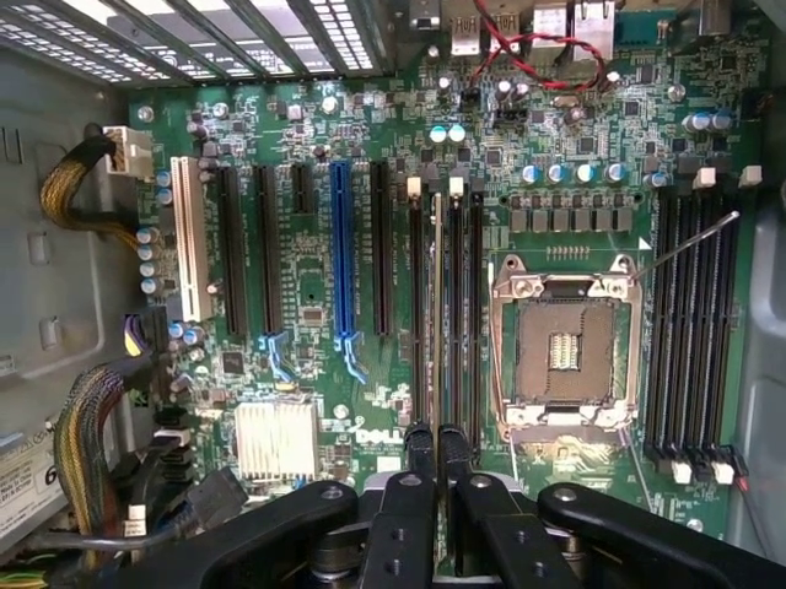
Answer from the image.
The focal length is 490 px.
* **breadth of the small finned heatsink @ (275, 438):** 46 mm.
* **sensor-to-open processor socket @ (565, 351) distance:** 255 mm.
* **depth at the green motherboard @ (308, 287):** 264 mm.
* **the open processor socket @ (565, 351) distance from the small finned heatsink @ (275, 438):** 165 mm.
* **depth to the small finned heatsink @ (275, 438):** 268 mm.
